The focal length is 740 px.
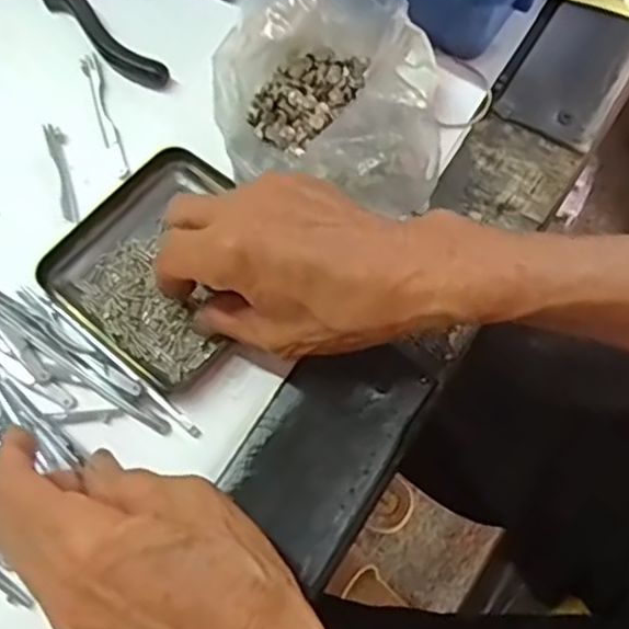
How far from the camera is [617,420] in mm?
365

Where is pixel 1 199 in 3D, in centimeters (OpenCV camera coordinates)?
(-15.9, -5.8, 37.7)

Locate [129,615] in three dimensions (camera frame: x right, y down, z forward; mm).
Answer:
(-58, 94, 229)

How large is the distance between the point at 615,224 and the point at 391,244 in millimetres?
960

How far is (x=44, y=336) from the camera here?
13.10 inches

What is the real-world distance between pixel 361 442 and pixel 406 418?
0.022m

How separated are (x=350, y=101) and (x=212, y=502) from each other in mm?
217

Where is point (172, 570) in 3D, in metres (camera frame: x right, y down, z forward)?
(-0.045, 0.081, 0.232)

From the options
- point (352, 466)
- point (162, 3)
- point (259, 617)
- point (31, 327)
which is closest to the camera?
point (259, 617)

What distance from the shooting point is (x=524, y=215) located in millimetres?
356

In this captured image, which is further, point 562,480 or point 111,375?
point 562,480

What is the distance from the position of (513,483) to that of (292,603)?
180 mm

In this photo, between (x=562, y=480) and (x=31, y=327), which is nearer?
(x=31, y=327)

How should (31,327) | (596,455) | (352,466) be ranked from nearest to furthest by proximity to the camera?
(352,466) → (31,327) → (596,455)

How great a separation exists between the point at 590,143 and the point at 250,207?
0.625ft

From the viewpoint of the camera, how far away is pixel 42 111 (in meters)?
0.399

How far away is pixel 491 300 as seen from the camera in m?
0.266

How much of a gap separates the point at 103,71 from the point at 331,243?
21.1cm

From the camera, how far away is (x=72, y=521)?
232 millimetres

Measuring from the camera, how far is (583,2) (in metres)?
0.398

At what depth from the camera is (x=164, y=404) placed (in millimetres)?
320

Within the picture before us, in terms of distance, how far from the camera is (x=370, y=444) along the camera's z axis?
30.1 cm

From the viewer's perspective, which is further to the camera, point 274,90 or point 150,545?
point 274,90
